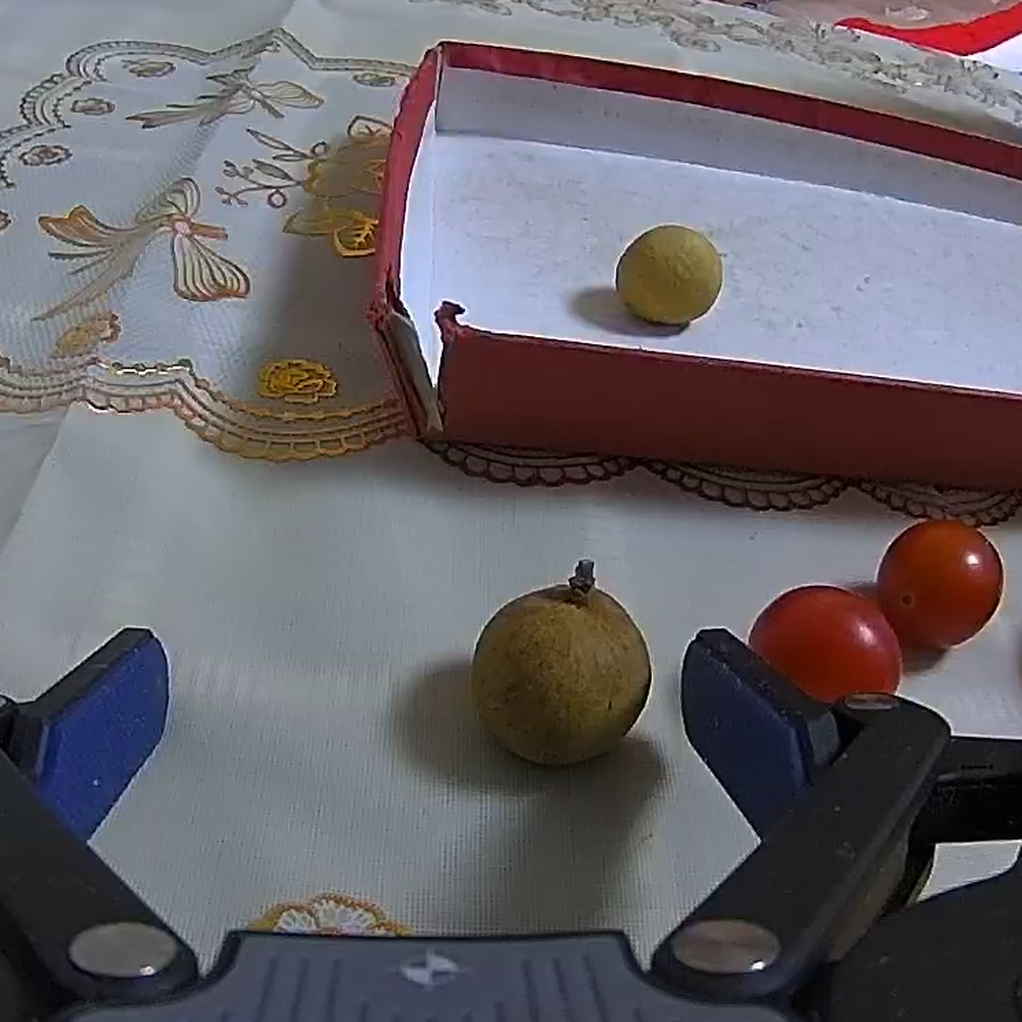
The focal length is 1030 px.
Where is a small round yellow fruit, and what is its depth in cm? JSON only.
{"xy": [668, 277], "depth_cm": 26.3}
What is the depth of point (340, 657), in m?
0.17
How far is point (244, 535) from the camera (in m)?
0.19
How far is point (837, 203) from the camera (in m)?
0.36
